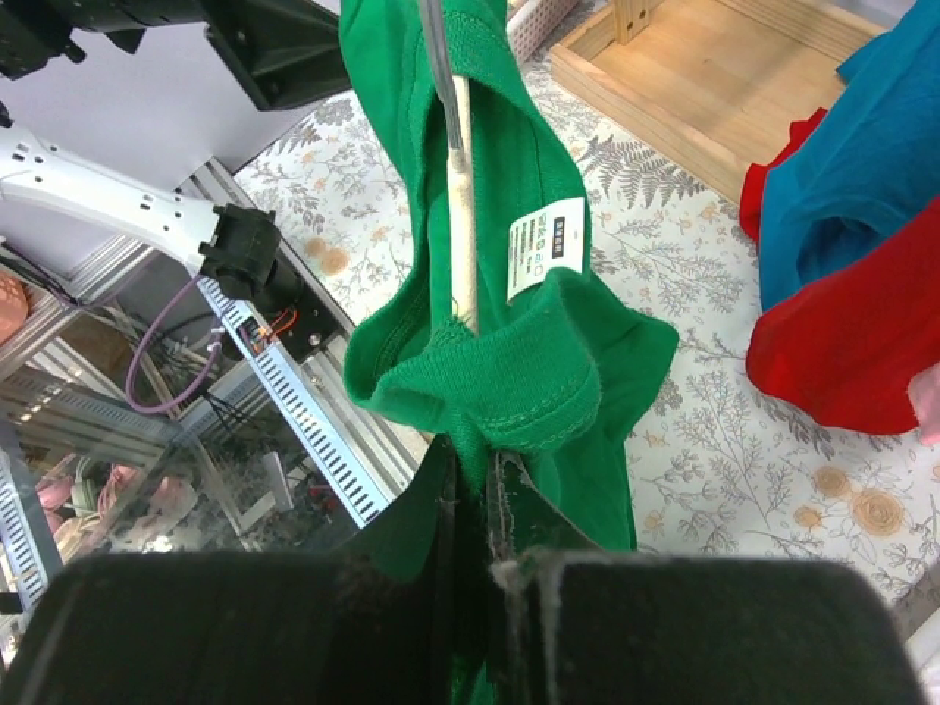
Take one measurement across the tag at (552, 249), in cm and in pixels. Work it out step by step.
Real span ≈ 2.3 cm
Edge pixels: (510, 249), (582, 249)
Span in the image = 582 − 510 = 72 px
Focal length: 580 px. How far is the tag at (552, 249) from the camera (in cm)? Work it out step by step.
Depth = focal length × real span / span in the image = 580 × 2.3 / 72 = 18.5 cm
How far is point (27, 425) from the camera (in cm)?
80.6
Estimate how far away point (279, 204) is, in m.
0.807
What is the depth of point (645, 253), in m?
0.642
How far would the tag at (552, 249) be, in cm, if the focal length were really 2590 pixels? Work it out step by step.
Depth = focal length × real span / span in the image = 2590 × 2.3 / 72 = 82.7 cm
